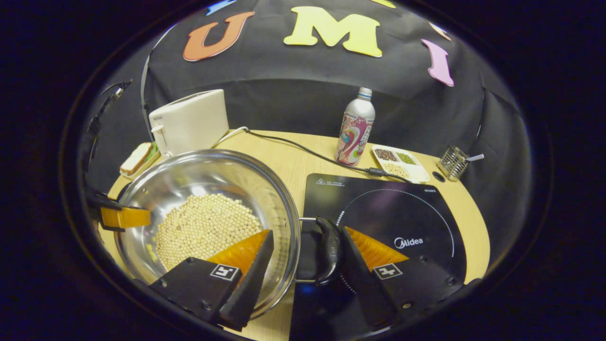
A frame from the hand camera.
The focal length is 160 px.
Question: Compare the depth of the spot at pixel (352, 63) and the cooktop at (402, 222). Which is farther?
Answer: Of the two, the spot at pixel (352, 63) and the cooktop at (402, 222), the farther is the spot at pixel (352, 63).

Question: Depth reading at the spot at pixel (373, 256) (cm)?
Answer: Looking through the camera, the spot at pixel (373, 256) is about 8.5cm away.

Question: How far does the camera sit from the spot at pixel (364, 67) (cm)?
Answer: The depth of the spot at pixel (364, 67) is 38.3cm.

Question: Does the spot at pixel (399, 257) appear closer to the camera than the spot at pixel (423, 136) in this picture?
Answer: Yes.

